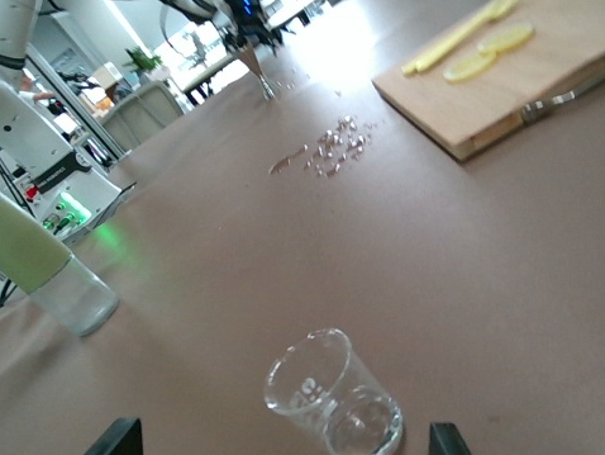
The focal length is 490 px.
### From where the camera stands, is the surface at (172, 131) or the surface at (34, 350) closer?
the surface at (34, 350)

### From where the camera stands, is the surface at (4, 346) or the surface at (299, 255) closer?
the surface at (299, 255)

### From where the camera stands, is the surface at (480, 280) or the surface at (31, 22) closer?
the surface at (480, 280)

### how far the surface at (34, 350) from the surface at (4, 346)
0.145 m

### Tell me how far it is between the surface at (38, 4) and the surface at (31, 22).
0.041 m

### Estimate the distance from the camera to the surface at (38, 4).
1.045 m

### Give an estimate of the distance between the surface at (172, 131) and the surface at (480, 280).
1.453 m

